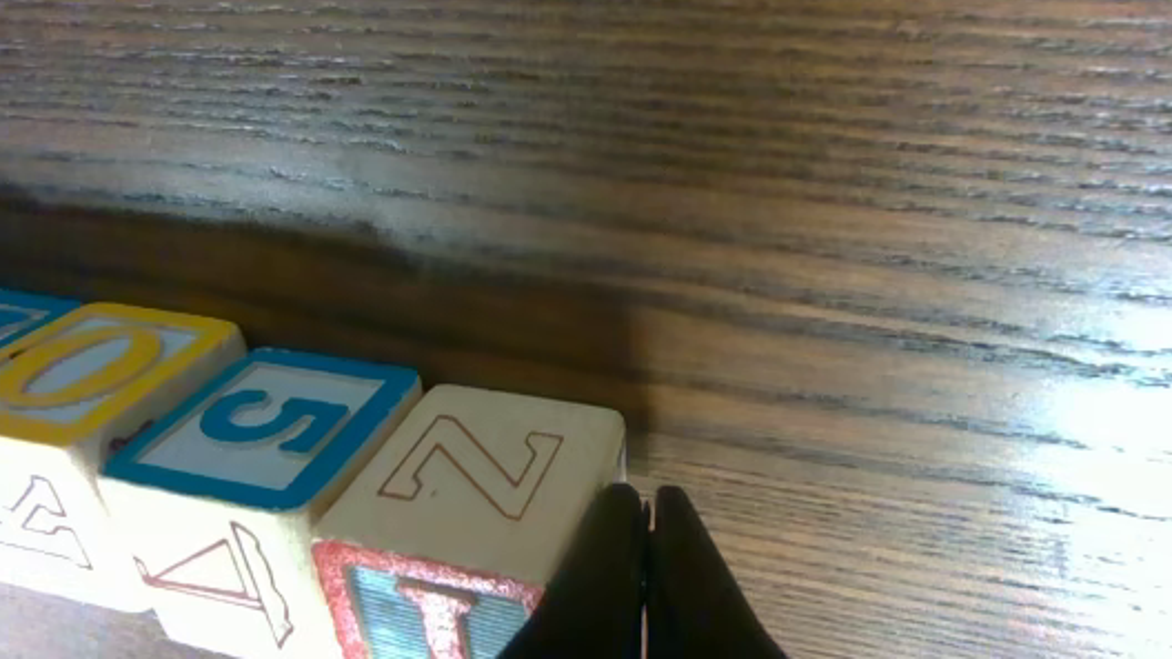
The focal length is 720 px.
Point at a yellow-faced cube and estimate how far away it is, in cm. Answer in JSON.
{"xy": [58, 393], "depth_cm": 9.6}
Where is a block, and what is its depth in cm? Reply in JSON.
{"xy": [449, 526], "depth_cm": 8.4}
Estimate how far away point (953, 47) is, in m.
0.072
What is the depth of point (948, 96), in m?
0.074
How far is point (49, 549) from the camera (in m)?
0.098
